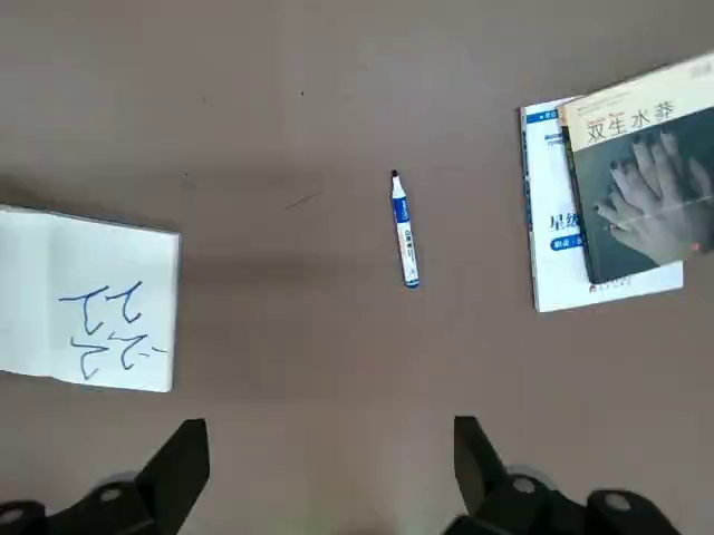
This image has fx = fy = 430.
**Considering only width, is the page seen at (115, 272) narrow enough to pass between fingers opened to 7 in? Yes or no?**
Yes.

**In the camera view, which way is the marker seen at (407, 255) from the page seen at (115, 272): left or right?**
Right.

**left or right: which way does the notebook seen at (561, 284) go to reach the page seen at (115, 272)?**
Left.

